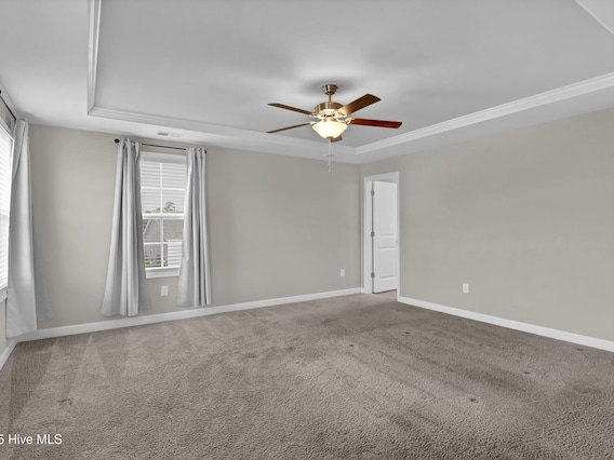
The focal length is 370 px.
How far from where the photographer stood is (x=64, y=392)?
2811 millimetres

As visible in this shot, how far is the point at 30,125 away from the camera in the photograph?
13.5ft

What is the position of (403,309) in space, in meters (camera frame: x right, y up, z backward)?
(1.41, -1.16, -5.40)

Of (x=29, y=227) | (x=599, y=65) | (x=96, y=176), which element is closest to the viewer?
(x=599, y=65)

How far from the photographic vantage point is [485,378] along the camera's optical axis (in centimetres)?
299

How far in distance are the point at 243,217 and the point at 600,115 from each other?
4.35 meters

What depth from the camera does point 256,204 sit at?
18.3 feet

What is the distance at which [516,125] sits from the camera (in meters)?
4.22

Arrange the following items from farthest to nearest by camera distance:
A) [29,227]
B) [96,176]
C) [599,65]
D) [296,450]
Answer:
[96,176], [29,227], [599,65], [296,450]

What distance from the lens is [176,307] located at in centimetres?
496

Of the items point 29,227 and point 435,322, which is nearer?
point 29,227

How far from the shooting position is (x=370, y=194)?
658cm

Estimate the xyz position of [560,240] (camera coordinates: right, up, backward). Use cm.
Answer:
(275, -11, -400)

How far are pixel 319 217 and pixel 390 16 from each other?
4148 mm

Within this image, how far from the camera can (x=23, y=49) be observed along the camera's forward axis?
95.2 inches

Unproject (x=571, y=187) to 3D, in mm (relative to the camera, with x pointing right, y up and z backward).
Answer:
(2792, 451, -3902)

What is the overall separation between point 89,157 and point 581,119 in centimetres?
541

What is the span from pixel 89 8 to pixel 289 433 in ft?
8.56

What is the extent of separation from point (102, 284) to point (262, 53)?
336cm

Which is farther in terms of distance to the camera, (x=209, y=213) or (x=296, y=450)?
(x=209, y=213)

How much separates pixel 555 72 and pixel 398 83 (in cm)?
125

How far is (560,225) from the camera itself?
13.1 feet

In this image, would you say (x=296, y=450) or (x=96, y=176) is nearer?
(x=296, y=450)
